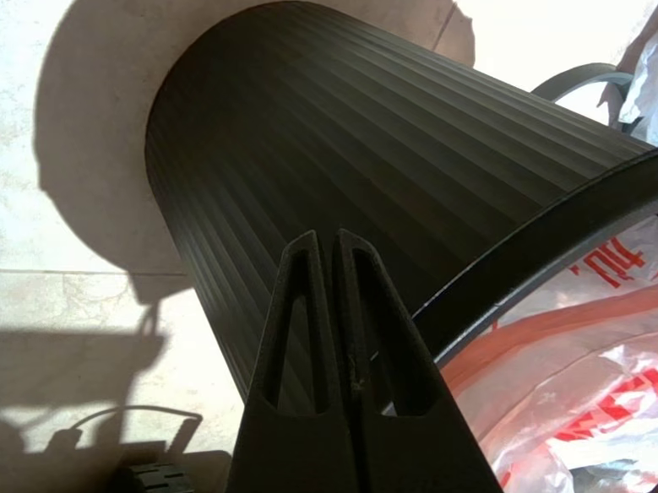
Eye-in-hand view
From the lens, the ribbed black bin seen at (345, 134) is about 22.8cm away.
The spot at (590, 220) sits 15.9cm from the camera.
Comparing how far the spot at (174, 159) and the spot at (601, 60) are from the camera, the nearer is the spot at (174, 159).
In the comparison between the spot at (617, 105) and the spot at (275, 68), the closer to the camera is the spot at (275, 68).
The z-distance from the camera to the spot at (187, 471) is 62.9cm.
